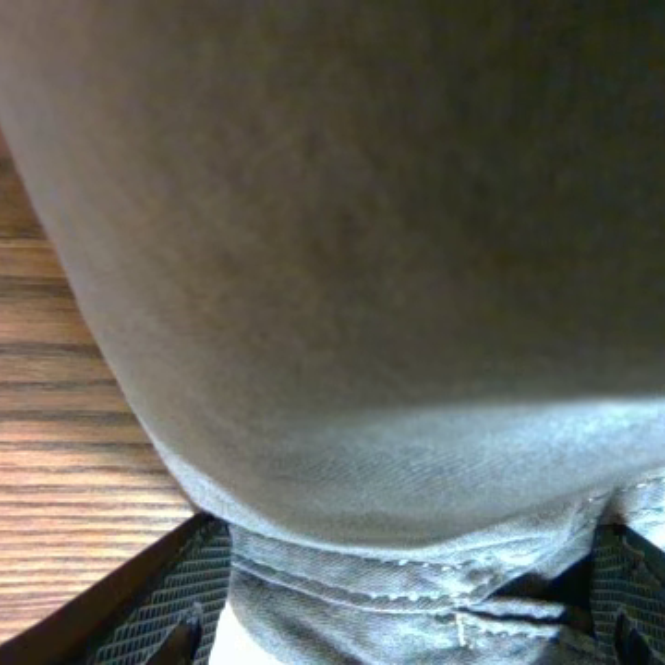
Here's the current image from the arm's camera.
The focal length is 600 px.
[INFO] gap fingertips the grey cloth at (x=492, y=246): 5 centimetres.
